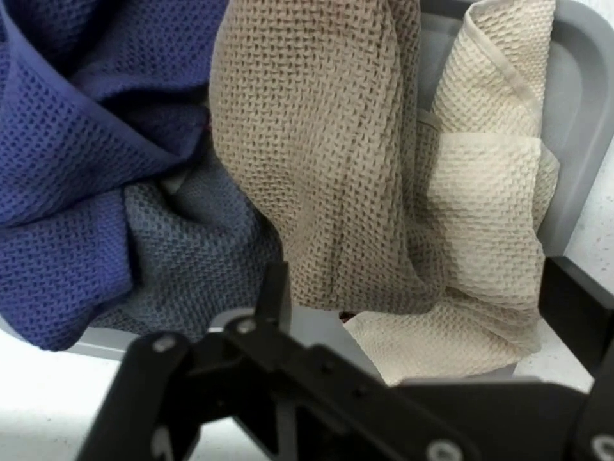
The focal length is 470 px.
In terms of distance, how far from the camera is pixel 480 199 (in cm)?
26.4

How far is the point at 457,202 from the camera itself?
0.270 meters

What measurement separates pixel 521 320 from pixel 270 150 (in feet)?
0.609

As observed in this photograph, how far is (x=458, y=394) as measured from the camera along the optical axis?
91mm

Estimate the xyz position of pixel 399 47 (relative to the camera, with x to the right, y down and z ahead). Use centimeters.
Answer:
(4.4, -8.7, 21.9)

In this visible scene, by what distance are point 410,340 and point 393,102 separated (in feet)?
0.654

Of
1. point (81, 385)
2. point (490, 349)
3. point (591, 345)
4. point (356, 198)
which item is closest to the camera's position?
point (591, 345)

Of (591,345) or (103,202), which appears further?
(103,202)

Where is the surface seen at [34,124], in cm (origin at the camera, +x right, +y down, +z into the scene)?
(-13.0, -5.1, 22.9)

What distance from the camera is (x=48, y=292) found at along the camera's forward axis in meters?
0.263

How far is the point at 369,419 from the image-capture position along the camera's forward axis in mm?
77

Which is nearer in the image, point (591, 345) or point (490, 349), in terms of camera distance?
point (591, 345)

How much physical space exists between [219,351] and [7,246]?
0.683 feet

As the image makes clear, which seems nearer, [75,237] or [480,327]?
[75,237]

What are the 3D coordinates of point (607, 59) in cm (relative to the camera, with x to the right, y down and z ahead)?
(17.5, -9.9, 26.3)

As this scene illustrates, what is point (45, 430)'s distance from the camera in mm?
424

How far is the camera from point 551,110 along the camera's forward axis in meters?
0.290

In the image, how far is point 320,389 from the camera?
85 millimetres

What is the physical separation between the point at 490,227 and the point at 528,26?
0.376 ft

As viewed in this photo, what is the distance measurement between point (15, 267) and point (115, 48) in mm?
137

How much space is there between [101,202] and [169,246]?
4.7 cm

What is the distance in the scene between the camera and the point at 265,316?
119 millimetres

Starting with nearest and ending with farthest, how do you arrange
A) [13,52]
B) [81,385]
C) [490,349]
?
[13,52] < [490,349] < [81,385]
